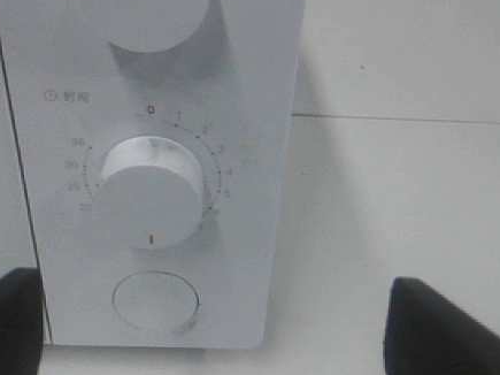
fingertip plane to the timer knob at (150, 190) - 7.2 centimeters
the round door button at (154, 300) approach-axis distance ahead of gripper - 10.3 centimeters
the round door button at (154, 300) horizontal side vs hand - left
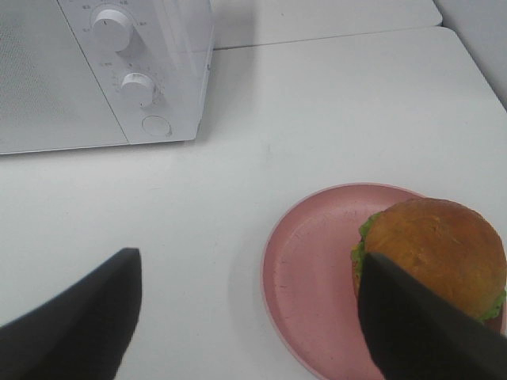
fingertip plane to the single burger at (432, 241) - 14.6 centimeters
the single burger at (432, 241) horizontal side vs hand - right
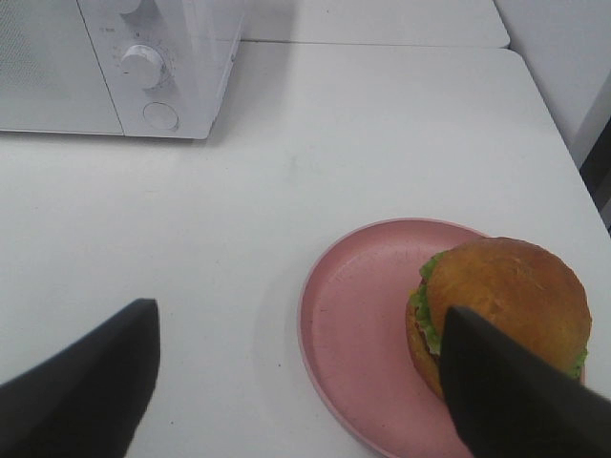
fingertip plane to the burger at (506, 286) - 15.4 centimeters
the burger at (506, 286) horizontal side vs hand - right
